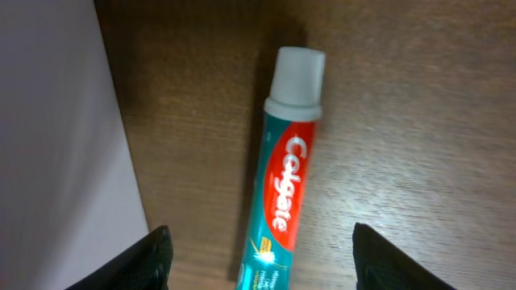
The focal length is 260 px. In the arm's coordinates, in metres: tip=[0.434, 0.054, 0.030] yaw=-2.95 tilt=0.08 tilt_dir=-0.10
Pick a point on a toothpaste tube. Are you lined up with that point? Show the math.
Toothpaste tube: pixel (293, 107)
Where the gripper would land: (259, 205)
Offset right in the image ≈ 0.012 m
Offset up in the image ≈ 0.045 m
Image right, in the arm's axes = (cos(yaw), sin(yaw)) = (cos(-2.95), sin(-2.95)) = (-0.982, -0.190)
Image up, in the arm's axes = (-sin(yaw), cos(yaw)) = (0.190, -0.982)
Move = offset right × image right + offset up × image up = 0.012 × (-0.982, -0.190) + 0.045 × (0.190, -0.982) = (-0.003, -0.046) m
Target = tip + move = (0.434, 0.054) + (-0.003, -0.046) = (0.431, 0.008) m
Distance to move = √((-0.003)² + (-0.046)²) = 0.046 m
Lined up (within 0.02 m)? 0.046 ≥ 0.02, so no
